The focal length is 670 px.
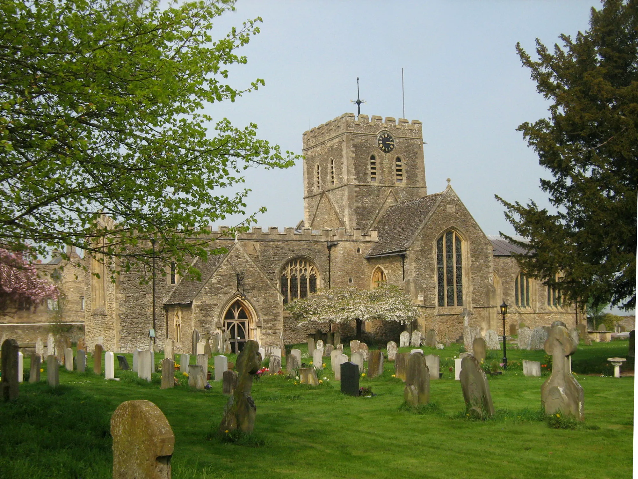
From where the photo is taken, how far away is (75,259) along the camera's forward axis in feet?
118

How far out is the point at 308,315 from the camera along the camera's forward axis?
29750mm

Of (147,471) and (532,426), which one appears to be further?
(532,426)

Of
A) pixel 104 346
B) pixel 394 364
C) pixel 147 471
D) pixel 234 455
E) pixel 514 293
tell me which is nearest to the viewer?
pixel 147 471

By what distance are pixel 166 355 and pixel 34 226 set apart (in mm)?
13397

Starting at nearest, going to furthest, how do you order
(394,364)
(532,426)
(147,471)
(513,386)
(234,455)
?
(147,471)
(234,455)
(532,426)
(513,386)
(394,364)

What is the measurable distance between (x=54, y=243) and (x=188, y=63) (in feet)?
10.2

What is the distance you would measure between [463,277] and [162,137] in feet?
83.2

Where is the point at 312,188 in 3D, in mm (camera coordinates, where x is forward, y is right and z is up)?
(42812, -395, 3250)

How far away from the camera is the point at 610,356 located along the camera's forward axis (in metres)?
22.4

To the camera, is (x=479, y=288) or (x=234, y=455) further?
(x=479, y=288)

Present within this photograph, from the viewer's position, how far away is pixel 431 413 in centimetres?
1228

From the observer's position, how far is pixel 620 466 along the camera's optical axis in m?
8.65

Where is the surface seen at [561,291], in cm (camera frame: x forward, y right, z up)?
(2009, 722, -156)

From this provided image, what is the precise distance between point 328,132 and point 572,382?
3146 cm

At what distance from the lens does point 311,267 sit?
111 ft

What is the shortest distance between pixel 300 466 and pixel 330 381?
8759mm

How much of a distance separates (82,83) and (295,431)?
6.16 meters

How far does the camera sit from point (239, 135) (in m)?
10.8

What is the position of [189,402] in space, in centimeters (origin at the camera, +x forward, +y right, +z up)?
(1386, -266, -335)

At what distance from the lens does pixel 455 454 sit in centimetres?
927

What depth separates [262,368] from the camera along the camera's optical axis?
19.2m

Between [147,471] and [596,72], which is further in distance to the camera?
[596,72]
